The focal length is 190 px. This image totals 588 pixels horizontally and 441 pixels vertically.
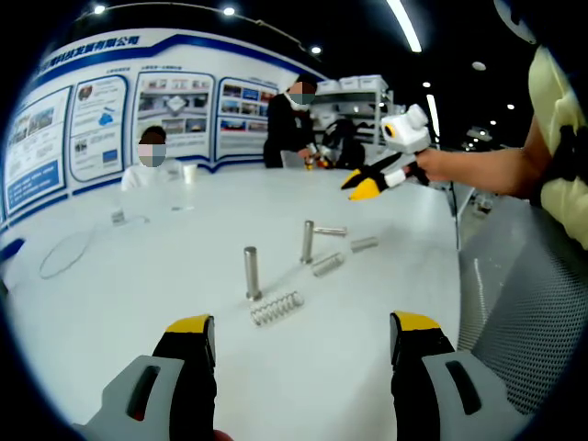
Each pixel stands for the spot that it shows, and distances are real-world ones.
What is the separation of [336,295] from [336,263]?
64mm

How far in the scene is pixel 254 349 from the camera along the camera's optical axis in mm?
135

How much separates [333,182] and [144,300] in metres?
0.90

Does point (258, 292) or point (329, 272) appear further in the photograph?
point (329, 272)

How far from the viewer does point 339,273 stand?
0.803 feet

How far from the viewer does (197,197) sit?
557 millimetres

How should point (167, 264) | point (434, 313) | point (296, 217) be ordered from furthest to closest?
point (296, 217), point (167, 264), point (434, 313)

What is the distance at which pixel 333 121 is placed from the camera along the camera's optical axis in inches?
97.45

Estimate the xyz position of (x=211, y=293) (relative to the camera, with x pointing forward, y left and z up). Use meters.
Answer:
(0.191, 0.096, -0.075)

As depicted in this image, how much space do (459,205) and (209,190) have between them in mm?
1239

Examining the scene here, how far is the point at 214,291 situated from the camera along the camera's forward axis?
0.638ft

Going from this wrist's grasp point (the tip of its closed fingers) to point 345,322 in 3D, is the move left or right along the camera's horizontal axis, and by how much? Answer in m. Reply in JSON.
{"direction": "right", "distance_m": 0.042}

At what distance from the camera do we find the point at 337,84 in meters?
2.16

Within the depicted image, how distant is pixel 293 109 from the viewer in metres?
1.52

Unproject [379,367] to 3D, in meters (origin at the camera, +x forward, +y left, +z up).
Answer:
(0.117, -0.066, -0.115)

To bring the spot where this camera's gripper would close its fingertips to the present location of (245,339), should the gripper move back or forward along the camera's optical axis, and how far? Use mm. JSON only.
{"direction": "forward", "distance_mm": 27}

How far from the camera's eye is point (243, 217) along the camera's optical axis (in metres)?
0.41

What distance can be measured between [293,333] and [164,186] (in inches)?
33.99

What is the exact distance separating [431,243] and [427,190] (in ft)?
3.33

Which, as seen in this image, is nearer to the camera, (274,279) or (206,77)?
(274,279)

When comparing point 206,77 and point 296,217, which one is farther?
point 206,77

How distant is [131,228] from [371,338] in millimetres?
475

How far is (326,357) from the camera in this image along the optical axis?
0.13 meters

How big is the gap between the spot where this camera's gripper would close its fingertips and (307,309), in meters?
0.07

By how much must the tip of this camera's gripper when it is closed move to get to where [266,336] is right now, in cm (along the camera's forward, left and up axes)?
(3.3, 3.1, -3.8)

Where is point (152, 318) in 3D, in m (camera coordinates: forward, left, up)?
(0.139, 0.147, -0.093)

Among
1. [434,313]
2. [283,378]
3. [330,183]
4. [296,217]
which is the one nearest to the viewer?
[283,378]
